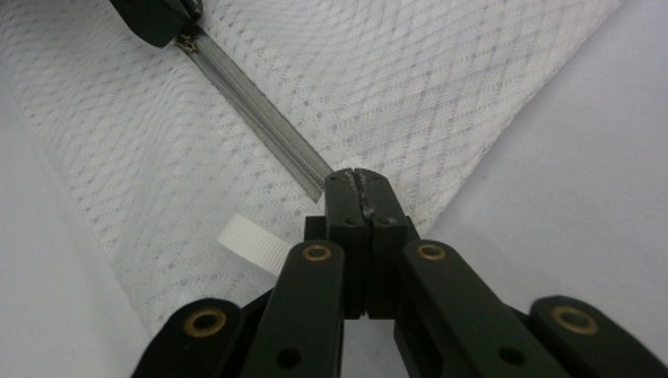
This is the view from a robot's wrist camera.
From the camera's point of view, which is nearer: pixel x=320, y=54 or pixel x=569, y=276?
a. pixel x=569, y=276
b. pixel x=320, y=54
a. pixel x=569, y=276
Estimate, in the real 3D scene, the distance from pixel x=353, y=232 to pixel x=320, y=54.
a. 2 cm
b. 5 cm
c. 10 cm
c. 10 cm
Camera distance of pixel x=49, y=194?
a. 14 cm
b. 30 cm
c. 44 cm
d. 20 cm
a. 14 cm
Depth estimate for pixel x=353, y=232, please.
a. 14 cm
b. 48 cm
c. 7 cm
d. 26 cm
c. 7 cm
dist pixel x=273, y=125 to pixel x=59, y=164?
a. 9 cm
b. 2 cm
c. 1 cm
d. 4 cm
a. 9 cm
Can you tell how far pixel x=219, y=287 is from the camera?
a. 3 cm
b. 2 cm
c. 6 cm
d. 9 cm
d. 9 cm
What is the distance between the camera and pixel x=59, y=164?
a. 2 cm
b. 7 cm
c. 14 cm
d. 3 cm
c. 14 cm
What's the as-the-crow-flies distance from pixel x=49, y=194 to pixel x=569, y=276?
a. 19 cm
b. 37 cm
c. 71 cm
d. 10 cm
a. 19 cm
